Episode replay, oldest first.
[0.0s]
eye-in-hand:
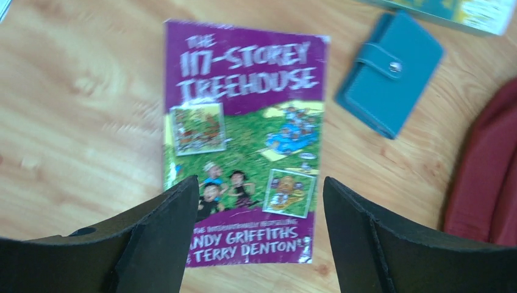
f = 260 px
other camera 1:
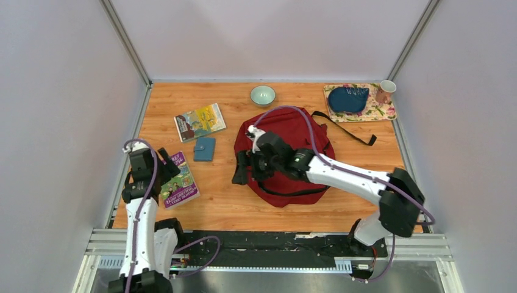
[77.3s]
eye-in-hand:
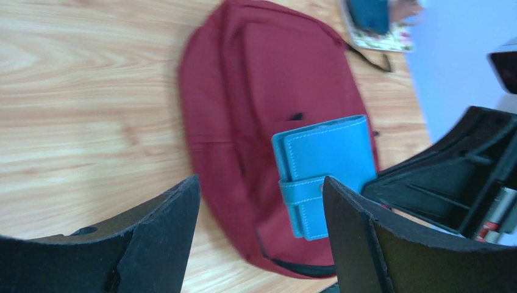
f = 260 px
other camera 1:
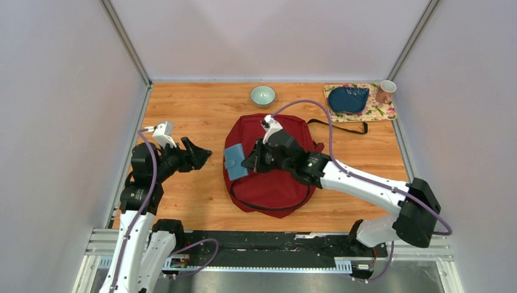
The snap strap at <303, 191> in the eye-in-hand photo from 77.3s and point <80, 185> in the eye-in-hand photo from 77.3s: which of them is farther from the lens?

Point <80, 185> in the eye-in-hand photo from 77.3s.

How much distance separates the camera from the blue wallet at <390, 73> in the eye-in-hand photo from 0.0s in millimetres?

About 248 mm.

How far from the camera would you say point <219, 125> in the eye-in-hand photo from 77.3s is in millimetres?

About 351 mm.

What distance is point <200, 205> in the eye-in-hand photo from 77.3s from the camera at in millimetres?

About 346 mm.

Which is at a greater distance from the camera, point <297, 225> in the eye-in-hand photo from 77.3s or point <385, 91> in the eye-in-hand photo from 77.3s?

Point <385, 91> in the eye-in-hand photo from 77.3s.

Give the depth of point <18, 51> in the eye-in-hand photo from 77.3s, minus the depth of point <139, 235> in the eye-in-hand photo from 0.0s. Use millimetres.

201 mm.

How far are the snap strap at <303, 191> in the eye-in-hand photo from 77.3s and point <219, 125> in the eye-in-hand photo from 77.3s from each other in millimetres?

About 172 mm.

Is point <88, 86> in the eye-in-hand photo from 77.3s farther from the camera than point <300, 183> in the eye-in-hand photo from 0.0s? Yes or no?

Yes.

